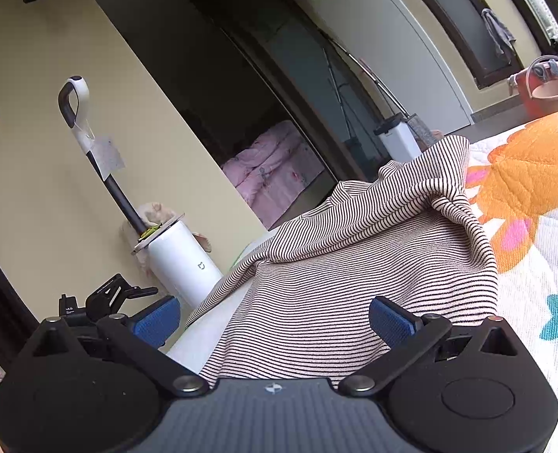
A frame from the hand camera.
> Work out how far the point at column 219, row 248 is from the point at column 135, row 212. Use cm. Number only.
33.9
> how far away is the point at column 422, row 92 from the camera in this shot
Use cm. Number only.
184.1
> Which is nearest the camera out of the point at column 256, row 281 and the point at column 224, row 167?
point at column 256, row 281
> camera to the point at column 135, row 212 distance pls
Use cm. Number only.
63.7
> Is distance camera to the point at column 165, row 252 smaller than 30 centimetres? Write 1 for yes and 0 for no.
0
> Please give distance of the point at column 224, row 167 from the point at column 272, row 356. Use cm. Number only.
170.0
